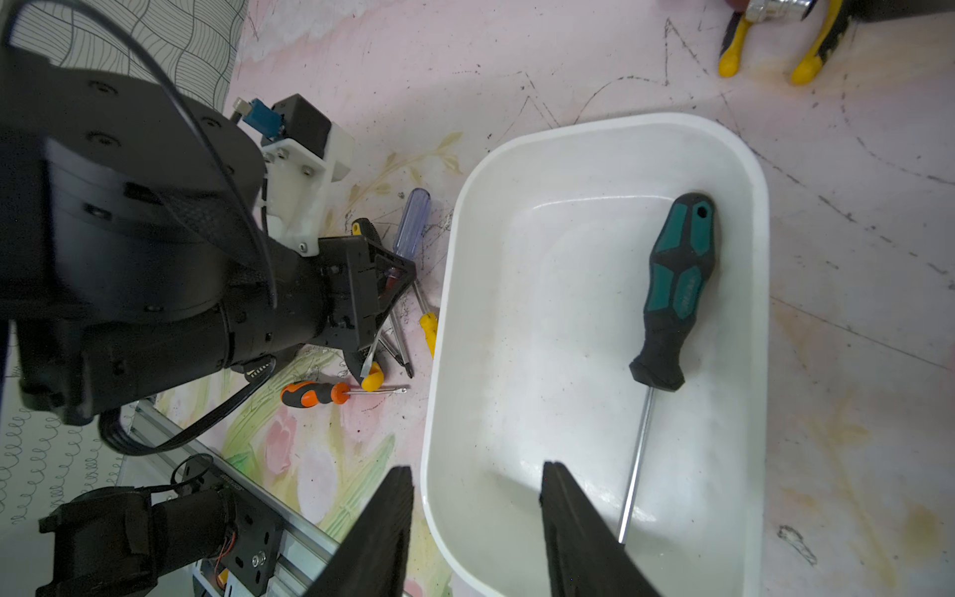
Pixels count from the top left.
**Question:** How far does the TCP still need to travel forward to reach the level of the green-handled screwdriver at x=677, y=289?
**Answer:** 4.2 in.

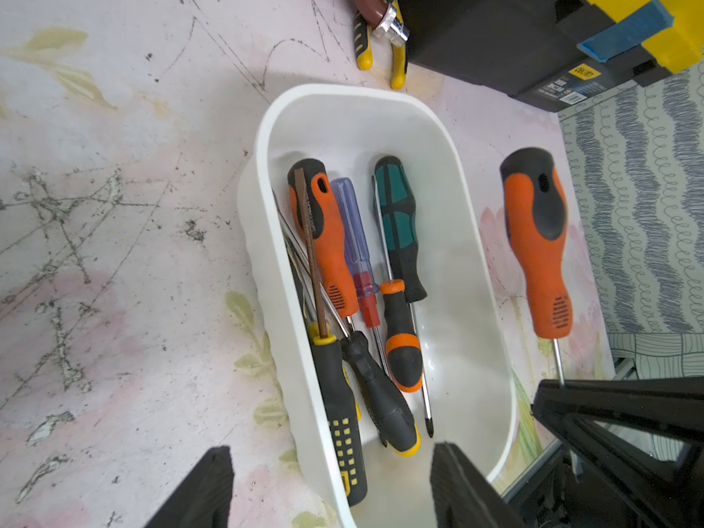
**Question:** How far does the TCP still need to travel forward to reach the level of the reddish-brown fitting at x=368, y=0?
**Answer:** 11.2 in.

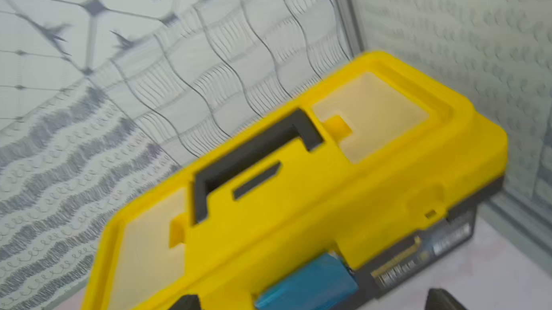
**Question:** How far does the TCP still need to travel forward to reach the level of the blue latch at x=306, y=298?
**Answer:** 2.8 in.

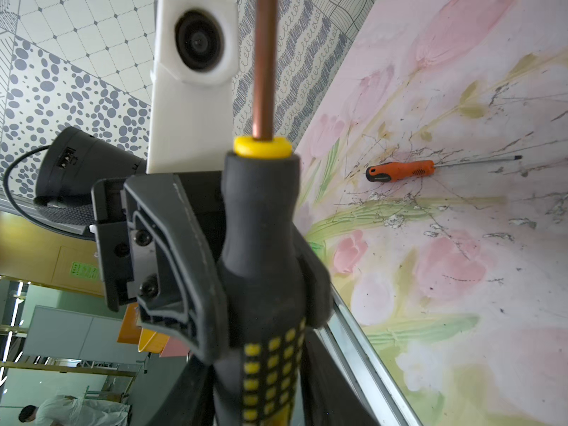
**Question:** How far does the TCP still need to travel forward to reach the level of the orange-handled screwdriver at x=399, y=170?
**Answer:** 9.4 in.

